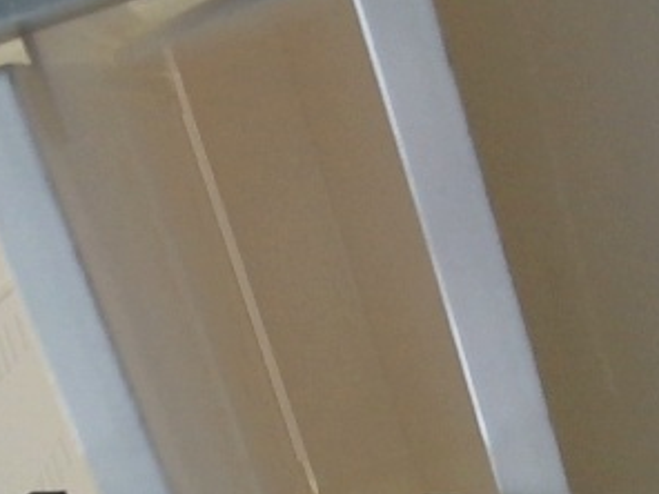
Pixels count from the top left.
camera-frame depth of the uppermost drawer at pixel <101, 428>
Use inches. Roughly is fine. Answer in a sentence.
Along the camera's viewing axis, the uppermost drawer at pixel <101, 428> is 6 inches out.

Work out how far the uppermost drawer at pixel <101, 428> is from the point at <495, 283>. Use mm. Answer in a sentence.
Measured in 3D, the distance from the uppermost drawer at pixel <101, 428> to the point at <495, 283> is 70 millimeters.

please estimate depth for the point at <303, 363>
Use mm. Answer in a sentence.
The distance from the camera to the point at <303, 363> is 502 millimeters.

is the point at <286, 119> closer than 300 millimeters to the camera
no

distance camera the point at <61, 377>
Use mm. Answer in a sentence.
From where the picture was taken, the point at <61, 377> is about 139 millimeters away.

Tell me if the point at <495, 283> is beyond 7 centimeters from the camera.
yes

